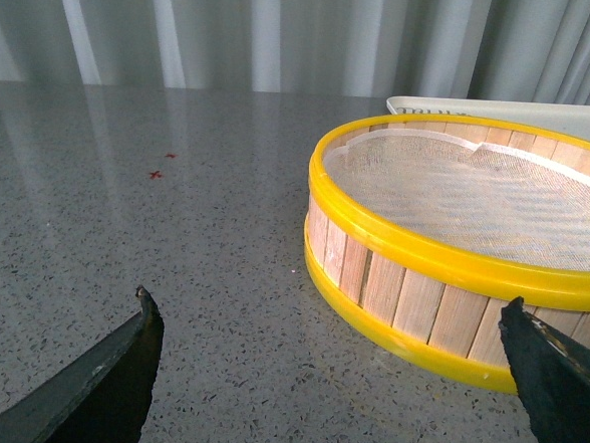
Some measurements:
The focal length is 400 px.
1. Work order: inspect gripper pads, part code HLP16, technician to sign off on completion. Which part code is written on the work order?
The part code on the work order is HLP16.
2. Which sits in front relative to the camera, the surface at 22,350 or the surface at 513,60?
The surface at 22,350.
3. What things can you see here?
There is a round container with yellow rims, a pale tray-like object behind it, a speckled grey surface, a light curtain-like backdrop and two dark gripper fingers.
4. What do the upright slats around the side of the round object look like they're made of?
They look like they're made of light-coloured wood or bamboo.
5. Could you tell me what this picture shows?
A robot gripper's view looks across a speckled dark surface toward a large round slatted object on the right, with a pale pleated backdrop behind.
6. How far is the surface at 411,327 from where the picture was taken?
0.189 meters.
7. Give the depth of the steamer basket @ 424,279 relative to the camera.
0.174 meters.
